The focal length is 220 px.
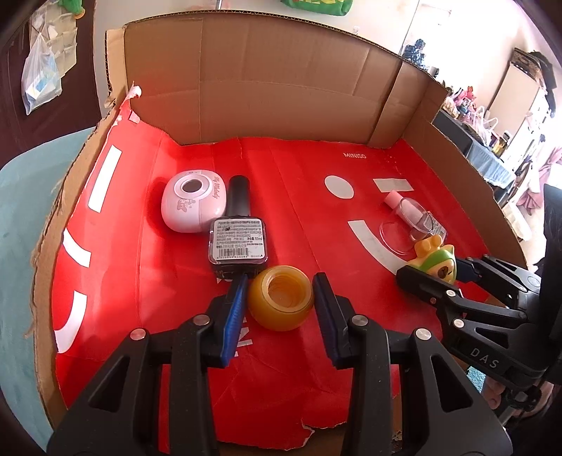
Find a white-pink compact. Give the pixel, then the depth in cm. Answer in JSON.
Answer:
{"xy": [191, 203], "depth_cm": 12.8}

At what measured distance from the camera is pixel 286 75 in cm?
17.1

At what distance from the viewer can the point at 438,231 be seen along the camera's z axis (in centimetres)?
17.0

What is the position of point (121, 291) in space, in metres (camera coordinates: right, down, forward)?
(-0.083, 0.035, 0.088)

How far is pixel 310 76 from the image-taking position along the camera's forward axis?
0.177 meters

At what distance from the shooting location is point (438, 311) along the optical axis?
0.104 metres

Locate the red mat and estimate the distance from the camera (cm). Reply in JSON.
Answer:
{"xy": [299, 196], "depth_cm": 18.1}

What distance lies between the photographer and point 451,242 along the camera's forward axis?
194 mm

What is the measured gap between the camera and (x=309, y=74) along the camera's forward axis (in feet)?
0.573

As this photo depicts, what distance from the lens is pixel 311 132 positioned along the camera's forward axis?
0.774ft

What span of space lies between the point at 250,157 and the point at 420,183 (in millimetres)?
224

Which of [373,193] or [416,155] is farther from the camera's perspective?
[416,155]

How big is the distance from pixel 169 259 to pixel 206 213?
3.8 centimetres

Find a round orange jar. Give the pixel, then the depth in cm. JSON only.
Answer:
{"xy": [281, 302], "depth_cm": 11.0}

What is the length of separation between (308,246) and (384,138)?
220mm

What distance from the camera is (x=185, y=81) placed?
14.8cm

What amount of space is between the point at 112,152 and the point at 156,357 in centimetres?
13.9

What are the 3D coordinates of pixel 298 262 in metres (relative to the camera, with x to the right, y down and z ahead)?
(0.013, 0.026, 0.143)

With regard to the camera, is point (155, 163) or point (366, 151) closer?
point (155, 163)

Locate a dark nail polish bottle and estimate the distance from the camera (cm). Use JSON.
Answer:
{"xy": [239, 239], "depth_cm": 12.3}

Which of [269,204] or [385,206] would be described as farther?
[385,206]
